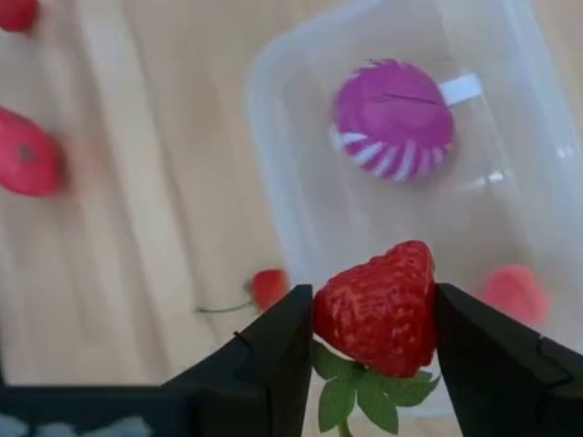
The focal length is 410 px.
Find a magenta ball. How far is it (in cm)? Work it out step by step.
Location: (394, 120)
Edges: (350, 77), (438, 165)
Span in pixels = sqrt((438 - 350)^2 + (165 - 77)^2) = 124 px
Physical span: about 5.3 cm
Distance from the camera = focal length * physical span / span in pixels = 410 * 5.3 / 124 = 17.5 cm
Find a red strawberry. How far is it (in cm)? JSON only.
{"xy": [372, 305], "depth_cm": 9.4}
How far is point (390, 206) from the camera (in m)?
0.218
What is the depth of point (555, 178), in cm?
18.8
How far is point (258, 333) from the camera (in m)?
0.075
